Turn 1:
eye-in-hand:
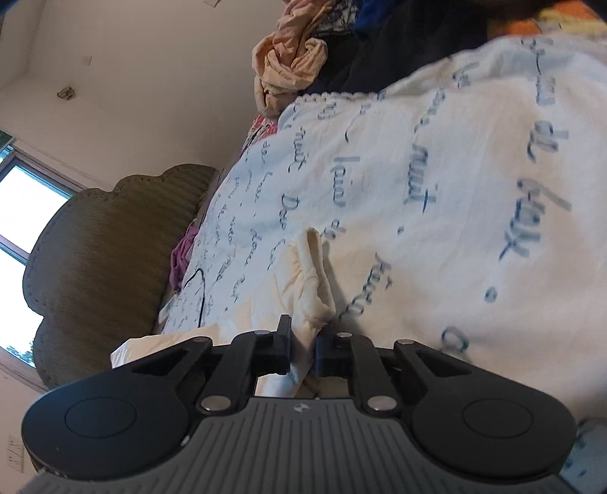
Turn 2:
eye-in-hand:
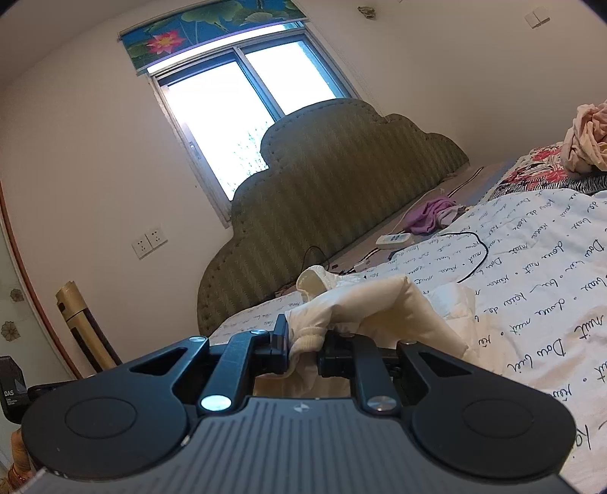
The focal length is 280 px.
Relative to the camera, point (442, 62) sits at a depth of 1.55 m.
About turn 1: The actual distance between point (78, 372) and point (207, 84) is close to 1.79 m.
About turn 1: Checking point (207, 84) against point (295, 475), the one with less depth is point (295, 475).
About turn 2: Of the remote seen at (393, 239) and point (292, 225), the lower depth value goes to the remote seen at (393, 239).
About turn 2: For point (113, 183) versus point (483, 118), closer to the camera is point (113, 183).
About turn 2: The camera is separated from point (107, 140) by 1.16 m.
